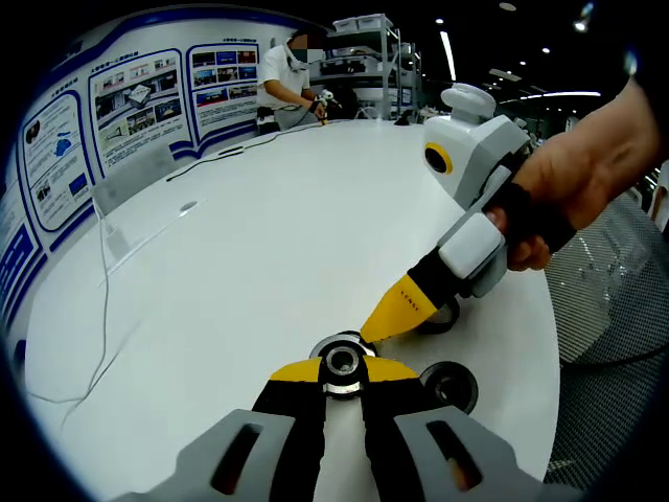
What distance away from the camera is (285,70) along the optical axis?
102.0cm

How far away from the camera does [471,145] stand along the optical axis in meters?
0.105

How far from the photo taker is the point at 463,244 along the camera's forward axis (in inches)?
3.82

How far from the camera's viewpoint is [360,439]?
10.0 cm

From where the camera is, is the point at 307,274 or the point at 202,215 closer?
the point at 307,274

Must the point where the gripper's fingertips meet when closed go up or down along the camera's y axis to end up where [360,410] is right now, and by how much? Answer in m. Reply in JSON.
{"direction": "down", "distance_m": 0.038}

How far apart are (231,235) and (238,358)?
0.595ft

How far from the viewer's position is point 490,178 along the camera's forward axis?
10.1 centimetres

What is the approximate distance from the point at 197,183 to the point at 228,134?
2.006 meters

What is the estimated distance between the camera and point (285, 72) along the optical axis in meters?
1.028

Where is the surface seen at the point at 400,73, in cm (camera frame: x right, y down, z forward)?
(82.2, -249.2, 215.9)

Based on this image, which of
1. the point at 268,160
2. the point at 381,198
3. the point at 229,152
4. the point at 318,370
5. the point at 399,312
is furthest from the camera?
the point at 229,152

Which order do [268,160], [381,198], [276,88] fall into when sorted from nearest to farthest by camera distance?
[381,198]
[268,160]
[276,88]

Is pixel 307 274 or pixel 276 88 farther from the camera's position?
pixel 276 88

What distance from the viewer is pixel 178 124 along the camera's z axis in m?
1.363

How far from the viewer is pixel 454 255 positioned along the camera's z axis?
10.0cm

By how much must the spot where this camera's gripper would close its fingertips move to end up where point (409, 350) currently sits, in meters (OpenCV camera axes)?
(0.047, 0.009, 0.030)

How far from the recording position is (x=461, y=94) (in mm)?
104

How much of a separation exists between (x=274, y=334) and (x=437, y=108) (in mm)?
5792

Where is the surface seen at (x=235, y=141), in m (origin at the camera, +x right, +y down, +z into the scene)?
(-1.180, -1.305, 2.057)

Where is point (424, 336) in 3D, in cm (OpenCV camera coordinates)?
(6.5, 6.0, 15.3)

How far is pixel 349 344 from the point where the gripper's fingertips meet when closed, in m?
0.018

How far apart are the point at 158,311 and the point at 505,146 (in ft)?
1.105

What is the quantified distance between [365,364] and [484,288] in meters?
0.079

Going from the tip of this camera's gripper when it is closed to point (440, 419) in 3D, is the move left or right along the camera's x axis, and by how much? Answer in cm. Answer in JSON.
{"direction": "right", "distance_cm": 2.9}

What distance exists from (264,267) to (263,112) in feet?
5.014

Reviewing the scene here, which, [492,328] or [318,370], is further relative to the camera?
[492,328]
